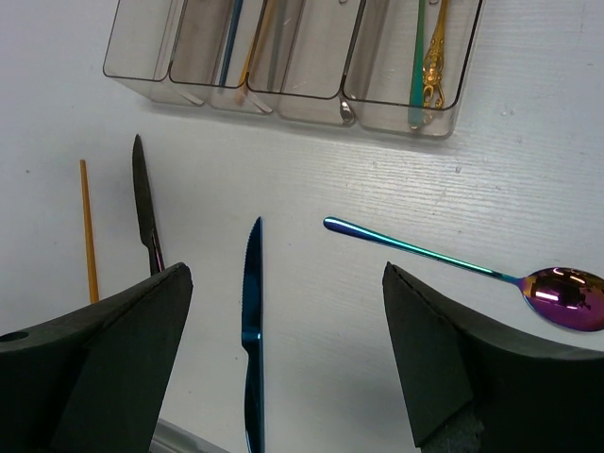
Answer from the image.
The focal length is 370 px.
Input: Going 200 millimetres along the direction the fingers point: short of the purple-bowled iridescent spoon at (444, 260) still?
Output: No
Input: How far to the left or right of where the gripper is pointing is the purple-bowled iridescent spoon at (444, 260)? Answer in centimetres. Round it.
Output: 11 centimetres right
